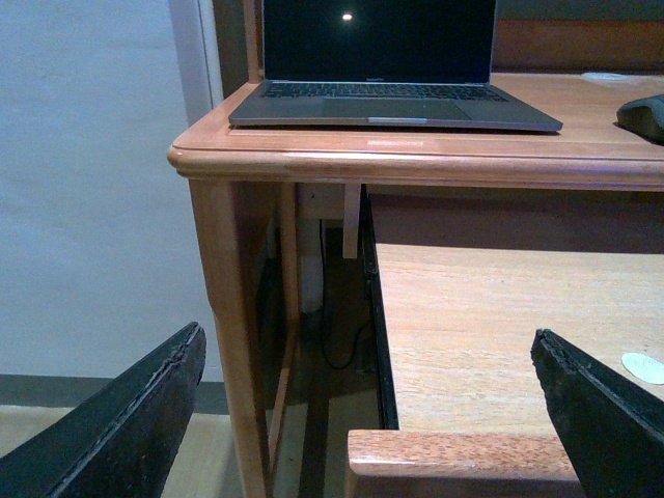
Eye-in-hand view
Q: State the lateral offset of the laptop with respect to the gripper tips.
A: right: 4.3 cm
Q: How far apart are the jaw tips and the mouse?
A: ~40.5 cm
